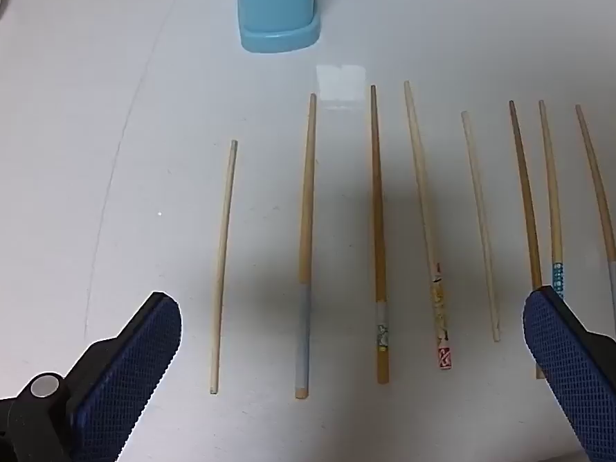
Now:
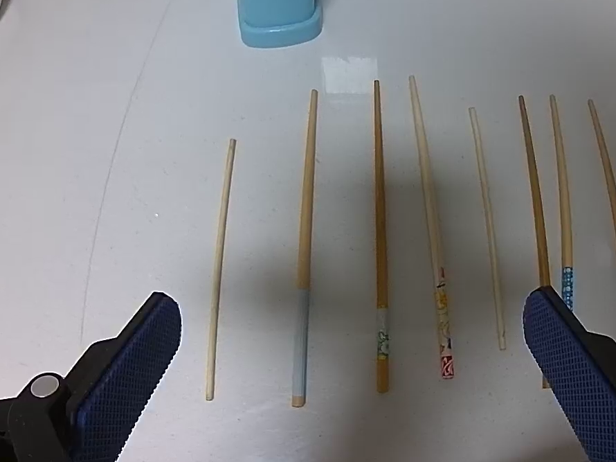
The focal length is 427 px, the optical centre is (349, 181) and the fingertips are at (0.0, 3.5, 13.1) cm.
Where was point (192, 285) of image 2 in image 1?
[195, 282]
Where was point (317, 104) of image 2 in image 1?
[316, 107]
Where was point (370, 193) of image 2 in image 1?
[368, 193]
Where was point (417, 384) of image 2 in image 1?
[416, 375]
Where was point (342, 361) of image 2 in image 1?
[343, 354]
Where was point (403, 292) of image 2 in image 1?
[401, 287]
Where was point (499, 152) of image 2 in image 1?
[491, 155]
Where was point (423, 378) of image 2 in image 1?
[422, 369]
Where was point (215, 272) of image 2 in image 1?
[218, 267]
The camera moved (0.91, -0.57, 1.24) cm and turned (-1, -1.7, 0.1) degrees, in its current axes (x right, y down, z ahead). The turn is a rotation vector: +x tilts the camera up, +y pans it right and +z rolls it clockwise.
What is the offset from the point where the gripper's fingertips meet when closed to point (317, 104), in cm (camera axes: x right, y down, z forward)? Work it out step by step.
Match in image 1: (316, 107)
Lens distortion: too large to triangulate
Estimated depth: about 34.5 cm
Right of the camera = (x - centre x) * depth / focal length = (317 - 349) * 34.5 / 427 = -2.6 cm
Down from the camera = (y - centre y) * depth / focal length = (104 - 181) * 34.5 / 427 = -6.2 cm
Offset = (right, down, depth) - fingertips = (-2.6, -6.2, 34.5) - (0.0, 3.5, 13.1) = (-2.6, -9.7, 21.4) cm
Is that point where the fingertips would close? no
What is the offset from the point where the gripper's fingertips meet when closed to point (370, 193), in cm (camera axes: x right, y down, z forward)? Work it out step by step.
Match in image 1: (368, 193)
Lens distortion: small
Corrected for the turn = (368, 193) rotated by (1, 1.7, -0.1) degrees = (381, 186)
Parallax in x = 381 - 370 = 11 px
Pixels from centre = 381 - 349 = 32 px
Depth = (focal length * move right - pixels from centre * move ahead) / parallax = (427 * 0.91 - 32 * 1.24) / 11 = (388.57 - 39.68) / 11 = 348.89 / 11 = 31.7 cm
Right of the camera = (x - centre x) * depth / focal length = (370 - 349) * 31.7 / 427 = 1.6 cm
Down from the camera = (y - centre y) * depth / focal length = (193 - 181) * 31.7 / 427 = 0.9 cm
Offset = (right, down, depth) - fingertips = (1.6, 0.9, 31.7) - (0.0, 3.5, 13.1) = (1.6, -2.6, 18.6) cm
Is that point where the fingertips would close? no
